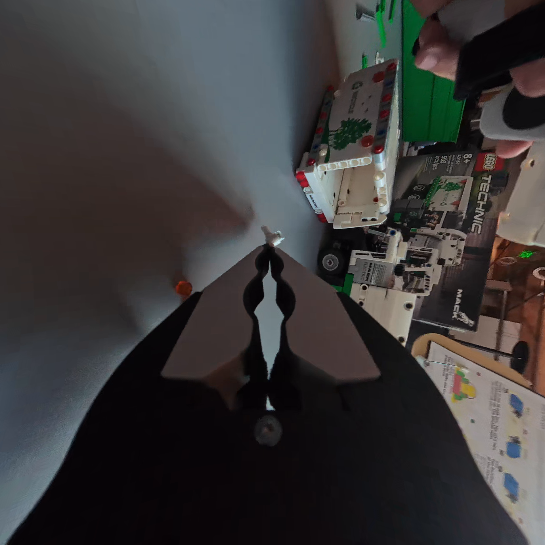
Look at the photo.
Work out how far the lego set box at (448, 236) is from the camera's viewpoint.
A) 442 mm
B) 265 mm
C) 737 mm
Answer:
A
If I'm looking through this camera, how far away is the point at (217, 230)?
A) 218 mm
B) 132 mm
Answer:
B
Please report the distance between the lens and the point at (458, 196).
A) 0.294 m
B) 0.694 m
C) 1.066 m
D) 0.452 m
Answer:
D
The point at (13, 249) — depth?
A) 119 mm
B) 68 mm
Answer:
B
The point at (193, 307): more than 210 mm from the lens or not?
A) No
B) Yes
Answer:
A
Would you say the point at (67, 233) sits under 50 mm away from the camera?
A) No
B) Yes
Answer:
A
